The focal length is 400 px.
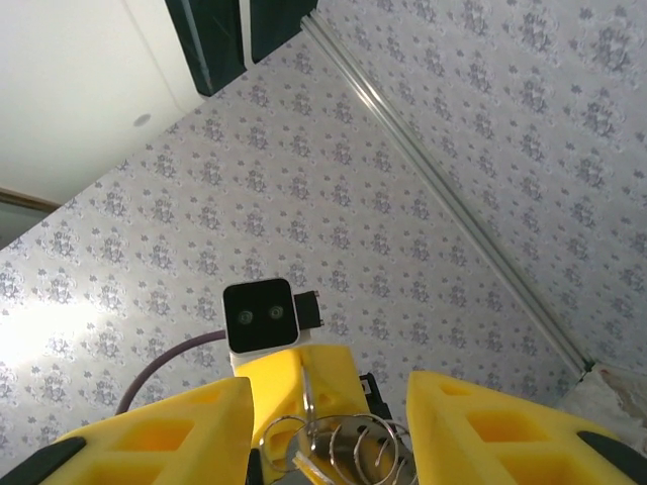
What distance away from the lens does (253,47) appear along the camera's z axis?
9.902 ft

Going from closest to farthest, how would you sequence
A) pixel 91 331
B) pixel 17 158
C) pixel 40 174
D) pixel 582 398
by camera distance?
1. pixel 91 331
2. pixel 582 398
3. pixel 17 158
4. pixel 40 174

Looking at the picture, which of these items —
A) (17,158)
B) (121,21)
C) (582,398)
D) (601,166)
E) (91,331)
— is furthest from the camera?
(17,158)

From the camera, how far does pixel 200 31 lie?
8.664 ft

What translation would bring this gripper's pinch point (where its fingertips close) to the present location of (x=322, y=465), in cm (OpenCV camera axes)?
(-0.2, 4.0, 3.9)

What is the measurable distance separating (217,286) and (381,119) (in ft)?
1.569

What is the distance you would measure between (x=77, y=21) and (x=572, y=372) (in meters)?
2.417

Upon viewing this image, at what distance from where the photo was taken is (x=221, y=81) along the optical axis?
3.260m

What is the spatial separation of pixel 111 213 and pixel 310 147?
40.5cm

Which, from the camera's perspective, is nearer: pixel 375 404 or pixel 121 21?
pixel 375 404

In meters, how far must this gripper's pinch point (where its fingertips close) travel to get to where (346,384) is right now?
0.064

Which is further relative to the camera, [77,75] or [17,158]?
[17,158]

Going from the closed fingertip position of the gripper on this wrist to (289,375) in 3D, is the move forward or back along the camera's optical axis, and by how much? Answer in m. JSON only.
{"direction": "forward", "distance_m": 0.048}

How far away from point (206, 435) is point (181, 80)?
128.46 inches

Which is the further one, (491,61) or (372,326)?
(372,326)

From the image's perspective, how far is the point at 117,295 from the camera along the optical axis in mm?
731

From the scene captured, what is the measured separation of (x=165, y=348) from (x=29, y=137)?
86.21 inches

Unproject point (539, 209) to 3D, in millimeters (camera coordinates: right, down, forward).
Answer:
(365, -57, 668)

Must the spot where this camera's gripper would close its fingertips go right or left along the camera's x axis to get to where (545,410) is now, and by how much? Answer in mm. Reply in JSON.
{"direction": "right", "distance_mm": 39}

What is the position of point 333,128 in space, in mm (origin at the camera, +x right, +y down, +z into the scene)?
(17, -238, 822)

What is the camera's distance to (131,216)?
74.3 cm

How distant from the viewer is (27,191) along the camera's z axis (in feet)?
8.532

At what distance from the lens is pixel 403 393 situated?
2.664 ft

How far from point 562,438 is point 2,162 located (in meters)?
2.922

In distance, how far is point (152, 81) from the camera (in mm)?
2639

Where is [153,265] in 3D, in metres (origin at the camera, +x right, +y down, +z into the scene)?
(-0.325, 0.042, 0.745)

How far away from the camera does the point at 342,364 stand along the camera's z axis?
6.34 inches
